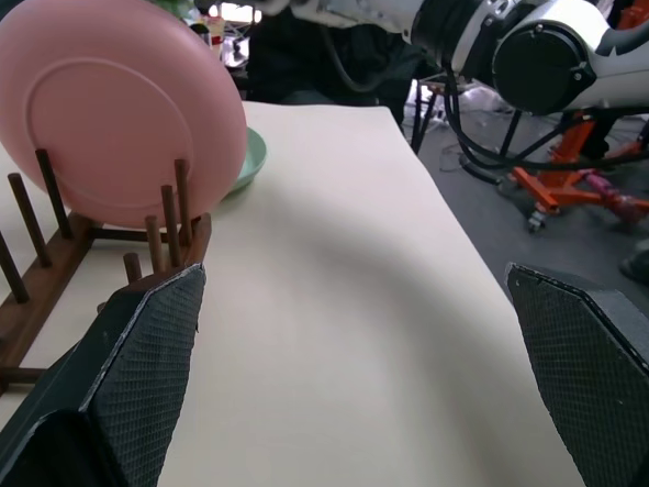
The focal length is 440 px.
How far is the surface at (137, 135) from where the picture was taken? Use centimetres.
31.0 cm

Measure the straight-line distance from the surface at (137, 135) to the surface at (258, 302). Use centimetres.
15.4 cm

Would you say the surface at (409, 461) is behind the surface at (258, 302), depth-wise, from the camera's view? True or false?
false

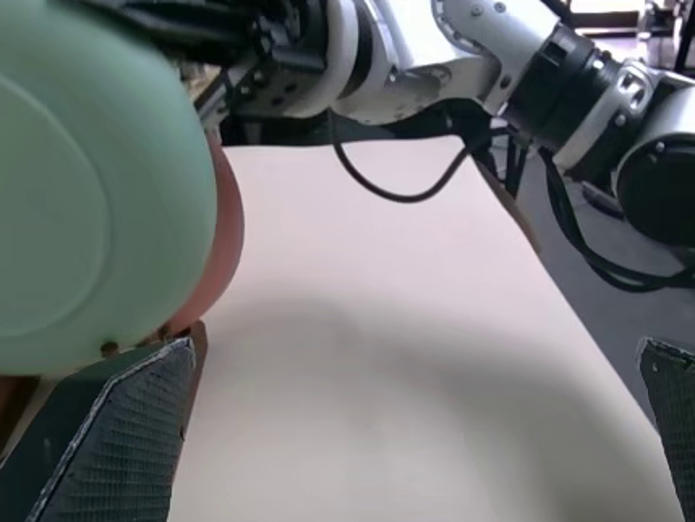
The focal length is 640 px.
How far is the surface at (350, 80) from where the picture was taken? Use centimetres.
31.5 cm

Measure the straight-line distance from the surface at (436, 51) to the surface at (553, 146). Use centimetres.
8.1 cm

